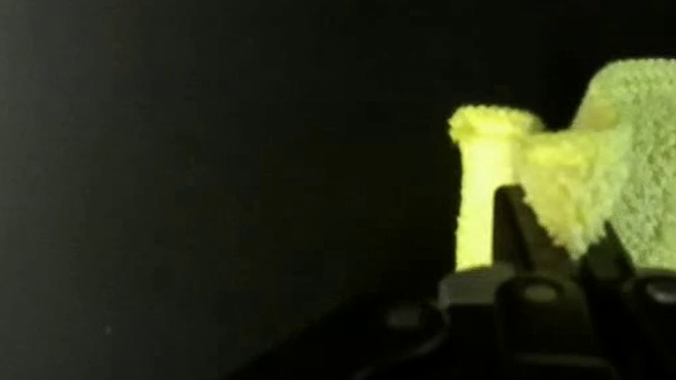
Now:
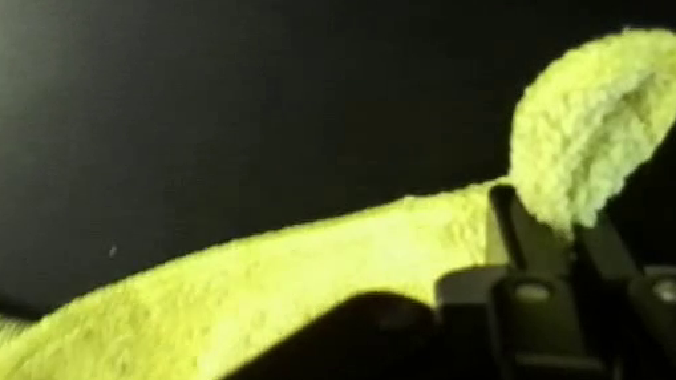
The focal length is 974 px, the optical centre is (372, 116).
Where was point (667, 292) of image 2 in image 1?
on the gripper
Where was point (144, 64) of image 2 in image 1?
out of view
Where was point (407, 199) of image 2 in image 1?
out of view
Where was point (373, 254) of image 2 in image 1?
out of view
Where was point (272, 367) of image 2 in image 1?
on the gripper
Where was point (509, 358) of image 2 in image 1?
on the gripper
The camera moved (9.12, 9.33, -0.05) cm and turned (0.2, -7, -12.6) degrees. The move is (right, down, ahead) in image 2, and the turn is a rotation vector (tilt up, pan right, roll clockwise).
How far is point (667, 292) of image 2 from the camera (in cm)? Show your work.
In image 1: it moves with the camera, so can't triangulate
Depth by eye ≈ 12.7 cm
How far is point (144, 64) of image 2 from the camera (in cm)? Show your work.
In image 1: out of view, so can't triangulate
Depth by eye ≈ 24.7 cm
